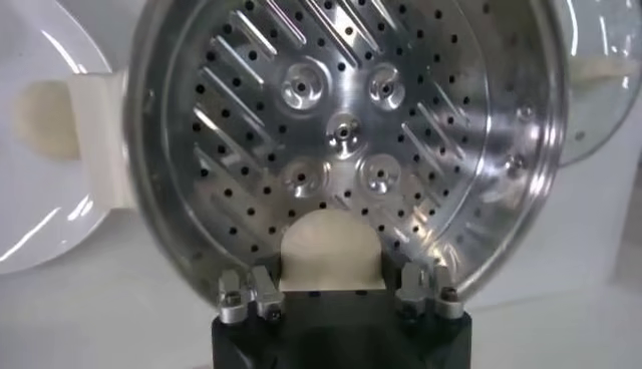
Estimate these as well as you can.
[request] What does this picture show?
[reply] It shows a robot or hand-held gripper above a perforated metal kitchen pan, with other round kitchen items on either side of it.
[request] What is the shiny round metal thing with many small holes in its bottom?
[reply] It looks like a metal steamer basket or strainer.
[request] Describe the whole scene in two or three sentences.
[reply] A shiny metal steamer or strainer with a perforated bottom sits on a white surface, seen from above. A glossy white round item is partly visible on the left, and a clear, glass-like round item is partly visible on the right. A dark gripper with metal fittings reaches in from the bottom edge.
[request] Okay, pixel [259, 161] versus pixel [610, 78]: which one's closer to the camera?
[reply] pixel [259, 161]
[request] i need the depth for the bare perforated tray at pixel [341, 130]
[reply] around 278 millimeters
